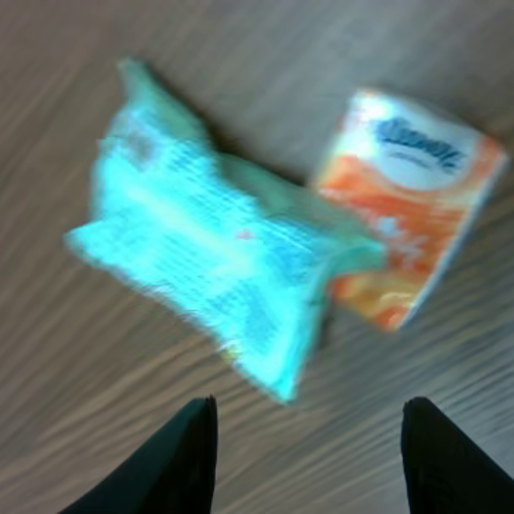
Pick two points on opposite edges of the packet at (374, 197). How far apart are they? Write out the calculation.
True size ~ 5.3 cm
Edge pixels: (321, 167), (459, 245)
Size in the image = sqrt((459 - 321)**2 + (245 - 167)**2) = 159 px
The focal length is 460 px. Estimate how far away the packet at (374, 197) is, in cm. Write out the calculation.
Depth = focal length * true size / size in the image = 460 * 5.3 / 159 = 15.3 cm
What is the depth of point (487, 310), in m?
0.19
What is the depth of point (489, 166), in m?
0.14
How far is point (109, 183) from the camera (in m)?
0.18
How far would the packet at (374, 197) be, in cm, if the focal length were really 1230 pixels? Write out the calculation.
Depth = focal length * true size / size in the image = 1230 * 5.3 / 159 = 41.0 cm
